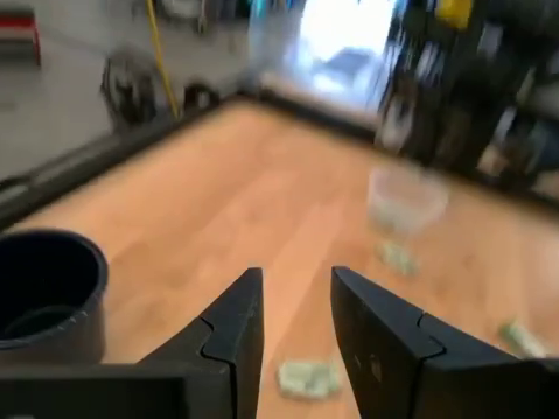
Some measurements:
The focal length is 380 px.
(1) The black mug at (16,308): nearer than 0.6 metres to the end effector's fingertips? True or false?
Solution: True
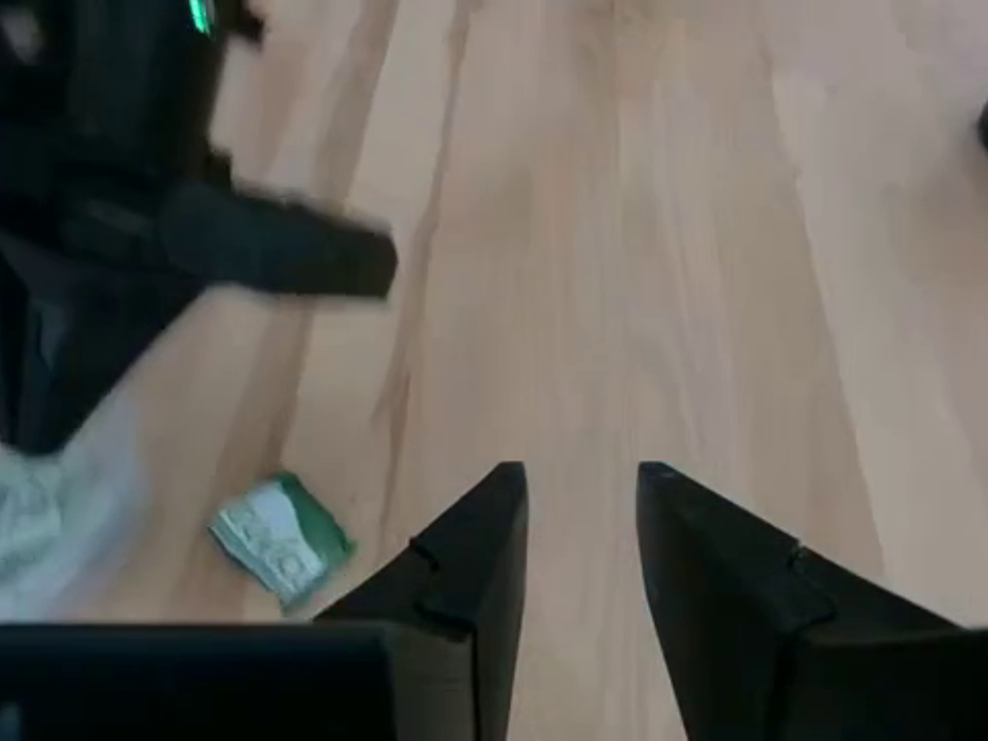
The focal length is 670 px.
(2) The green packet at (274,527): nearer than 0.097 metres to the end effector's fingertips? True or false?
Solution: False
